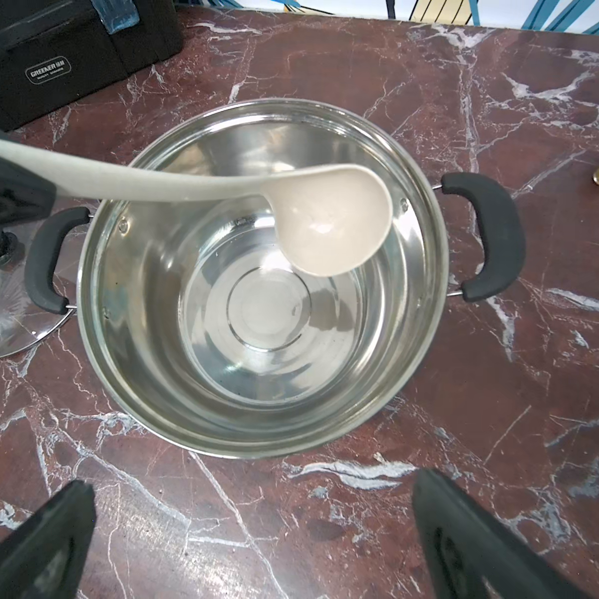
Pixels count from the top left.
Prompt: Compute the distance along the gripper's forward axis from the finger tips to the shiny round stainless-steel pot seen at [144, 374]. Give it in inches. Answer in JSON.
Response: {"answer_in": 5.5}

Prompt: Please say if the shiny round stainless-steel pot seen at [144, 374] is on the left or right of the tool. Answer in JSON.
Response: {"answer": "left"}

